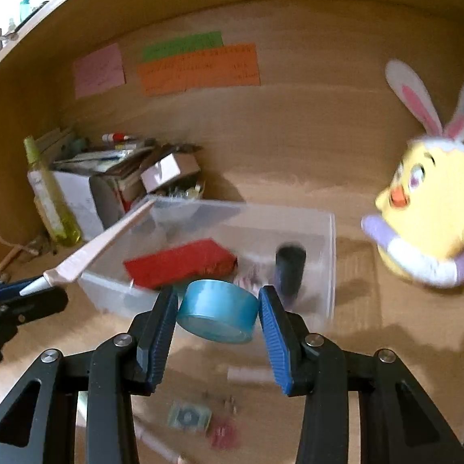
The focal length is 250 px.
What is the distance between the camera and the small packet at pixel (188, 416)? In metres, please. about 0.166 m
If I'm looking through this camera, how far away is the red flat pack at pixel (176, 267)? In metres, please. about 0.274 m
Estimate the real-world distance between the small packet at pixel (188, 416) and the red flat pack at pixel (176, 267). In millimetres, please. about 160 mm
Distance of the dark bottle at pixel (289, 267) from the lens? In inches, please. about 7.6 in
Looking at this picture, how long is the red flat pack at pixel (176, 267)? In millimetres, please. about 128 mm
